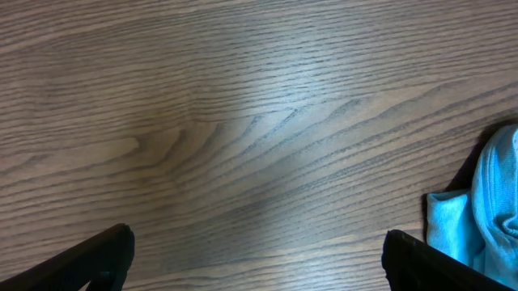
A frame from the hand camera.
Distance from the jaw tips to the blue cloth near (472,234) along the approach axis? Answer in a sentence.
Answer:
Along the tool axis, the blue cloth near (472,234) sits beyond the tool tip by 0.103 m.
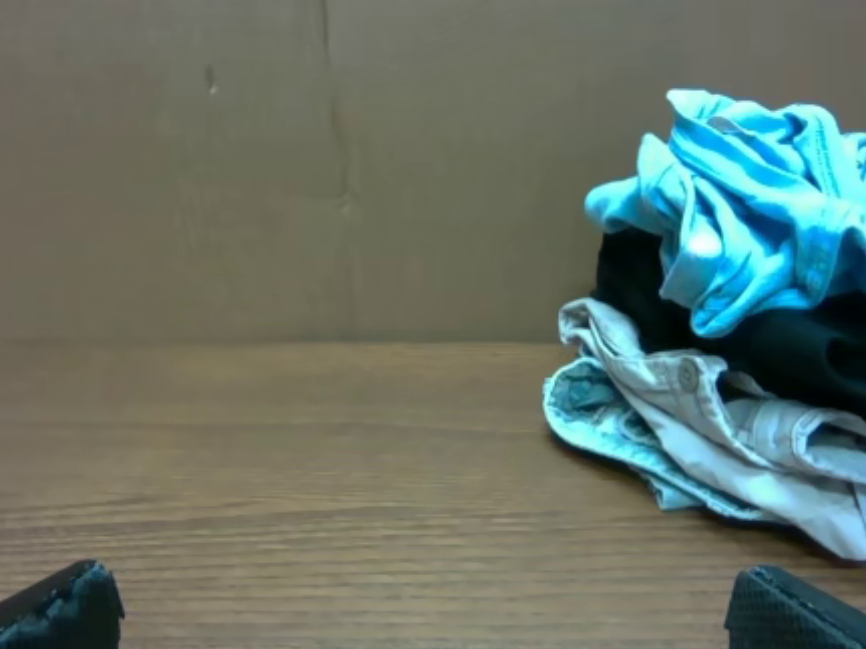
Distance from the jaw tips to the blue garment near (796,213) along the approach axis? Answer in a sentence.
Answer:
Along the tool axis, the blue garment near (796,213) sits beyond the tool tip by 0.247 m.
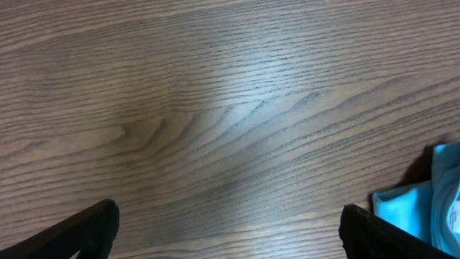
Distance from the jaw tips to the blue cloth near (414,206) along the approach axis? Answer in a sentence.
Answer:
Along the tool axis, the blue cloth near (414,206) sits beyond the tool tip by 0.101 m.
